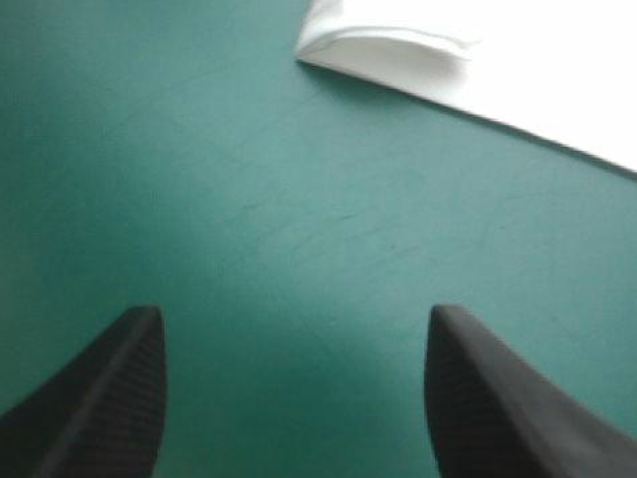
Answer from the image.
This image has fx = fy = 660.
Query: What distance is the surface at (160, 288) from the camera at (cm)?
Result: 30.0 centimetres.
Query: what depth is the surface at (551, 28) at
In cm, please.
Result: 31.3 centimetres.
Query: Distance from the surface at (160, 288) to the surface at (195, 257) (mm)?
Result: 21 millimetres.
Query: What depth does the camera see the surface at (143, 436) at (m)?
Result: 0.107 metres.
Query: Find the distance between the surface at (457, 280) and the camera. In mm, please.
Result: 295 millimetres.
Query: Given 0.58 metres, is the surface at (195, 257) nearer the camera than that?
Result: Yes.
